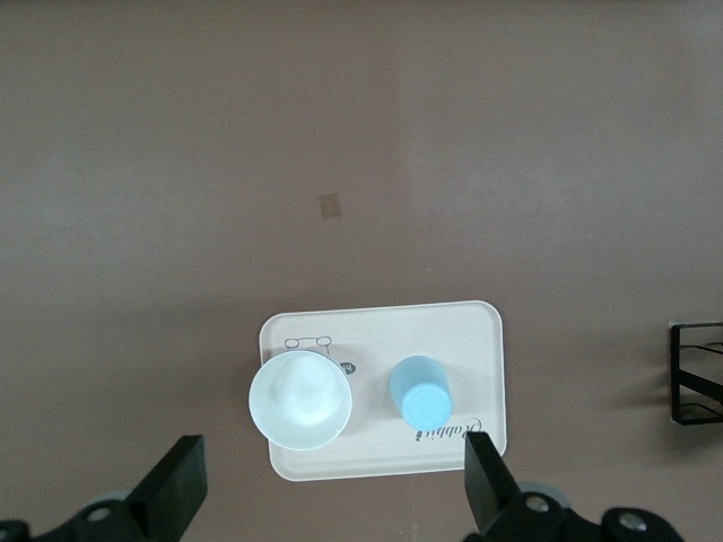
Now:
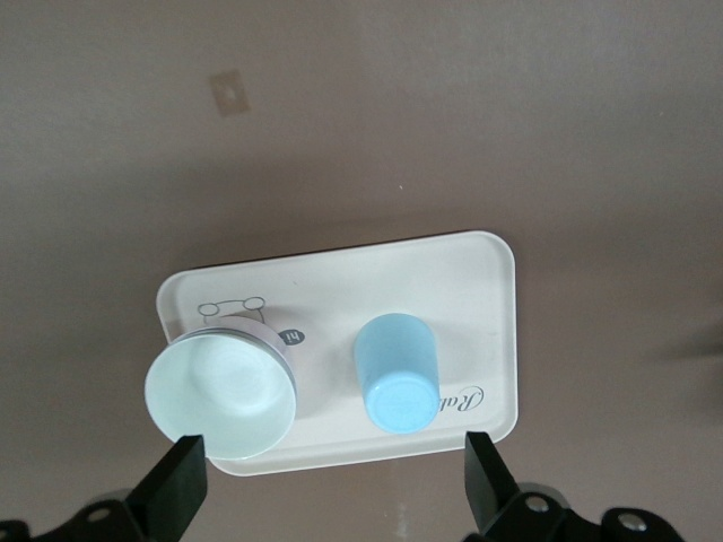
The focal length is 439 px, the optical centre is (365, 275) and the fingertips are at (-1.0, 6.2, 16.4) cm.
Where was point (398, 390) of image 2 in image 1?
[424, 395]
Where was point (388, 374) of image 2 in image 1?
[417, 384]
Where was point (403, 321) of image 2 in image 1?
[426, 360]
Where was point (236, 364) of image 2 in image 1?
[307, 383]
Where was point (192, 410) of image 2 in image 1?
[272, 414]
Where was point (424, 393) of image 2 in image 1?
[441, 399]
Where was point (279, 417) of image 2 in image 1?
[334, 423]
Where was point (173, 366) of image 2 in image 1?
[267, 378]
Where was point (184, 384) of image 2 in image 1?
[269, 395]
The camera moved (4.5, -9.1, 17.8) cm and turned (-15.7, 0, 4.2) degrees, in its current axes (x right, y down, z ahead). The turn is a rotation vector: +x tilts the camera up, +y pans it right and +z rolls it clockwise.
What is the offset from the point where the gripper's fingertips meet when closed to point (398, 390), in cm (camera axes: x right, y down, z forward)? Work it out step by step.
Same point in image 1: (424, 395)
Lens distortion: small
With the camera's turn undone = (424, 395) rotated by (15.7, 0, -4.2) degrees = (426, 268)
Shift in y = 268 - 390 = -122 px
Pixels from centre = 268 - 275 = -7 px
Depth = (focal length · move down - pixels from centre · move ahead) / shift = (439 · (-9.1) - (-7) · 17.8) / (-122) = (-3994.9 - (-124.6)) / (-122) = -3870.3 / (-122) = 31.7 cm
Right of the camera = (x - centre x) · depth / focal length = (398 - 365) · 31.7 / 439 = 2.4 cm
Down from the camera = (y - centre y) · depth / focal length = (390 - 275) · 31.7 / 439 = 8.3 cm
Offset = (right, down, depth) - fingertips = (2.4, 8.3, 31.7) - (-1.0, 6.2, 16.4) = (3.4, 2.1, 15.3) cm
Between the fingers? no
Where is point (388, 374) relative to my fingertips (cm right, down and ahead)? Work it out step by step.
Same point in image 1: (417, 384)
Lens distortion: small
With the camera's turn undone = (417, 384) rotated by (15.7, 0, -4.2) degrees = (419, 258)
Shift in y = 258 - 374 = -116 px
Pixels from centre = 258 - 275 = -17 px
Depth = (focal length · move down - pixels from centre · move ahead) / shift = (439 · (-9.1) - (-17) · 17.8) / (-116) = (-3994.9 - (-302.6)) / (-116) = -3692.3 / (-116) = 31.8 cm
Right of the camera = (x - centre x) · depth / focal length = (388 - 365) · 31.8 / 439 = 1.7 cm
Down from the camera = (y - centre y) · depth / focal length = (374 - 275) · 31.8 / 439 = 7.2 cm
Offset = (right, down, depth) - fingertips = (1.7, 7.2, 31.8) - (-1.0, 6.2, 16.4) = (2.7, 1.0, 15.4) cm
Between the fingers? no
